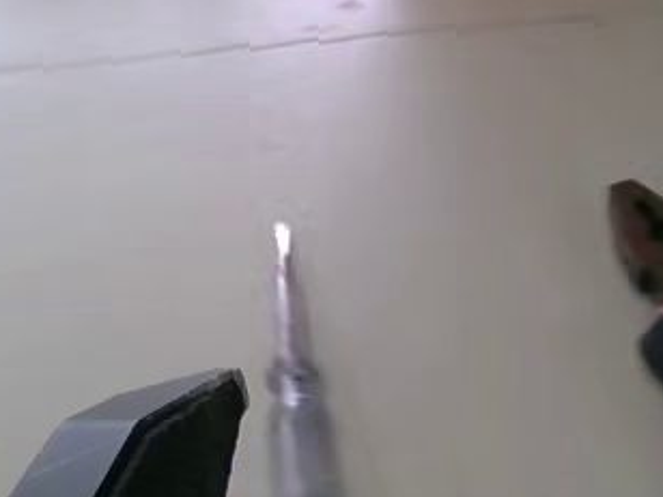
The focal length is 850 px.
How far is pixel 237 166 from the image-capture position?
30.4 centimetres

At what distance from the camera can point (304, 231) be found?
0.27 metres

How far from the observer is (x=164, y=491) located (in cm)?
7.8

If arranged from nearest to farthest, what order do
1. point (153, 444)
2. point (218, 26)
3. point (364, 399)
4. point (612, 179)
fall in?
point (153, 444) → point (364, 399) → point (612, 179) → point (218, 26)

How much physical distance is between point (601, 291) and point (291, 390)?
88 mm

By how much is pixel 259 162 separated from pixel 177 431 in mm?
226

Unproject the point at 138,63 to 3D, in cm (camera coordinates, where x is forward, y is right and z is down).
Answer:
(37.9, -7.9, -7.7)

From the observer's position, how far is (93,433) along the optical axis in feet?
0.25

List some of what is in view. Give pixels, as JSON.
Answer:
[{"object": "clear screwdriver", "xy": [298, 444]}]

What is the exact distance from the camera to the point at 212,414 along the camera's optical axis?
92mm

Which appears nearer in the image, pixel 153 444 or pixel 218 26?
pixel 153 444

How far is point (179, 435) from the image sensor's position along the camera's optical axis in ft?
0.27

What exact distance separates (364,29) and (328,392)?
213mm

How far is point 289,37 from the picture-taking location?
379 mm

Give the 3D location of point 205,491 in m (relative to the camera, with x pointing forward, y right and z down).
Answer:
(0.088, -0.013, 0.025)

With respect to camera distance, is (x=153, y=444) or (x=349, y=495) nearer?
(x=153, y=444)

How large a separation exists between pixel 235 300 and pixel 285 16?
195mm

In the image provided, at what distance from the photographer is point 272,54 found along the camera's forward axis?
36.9cm
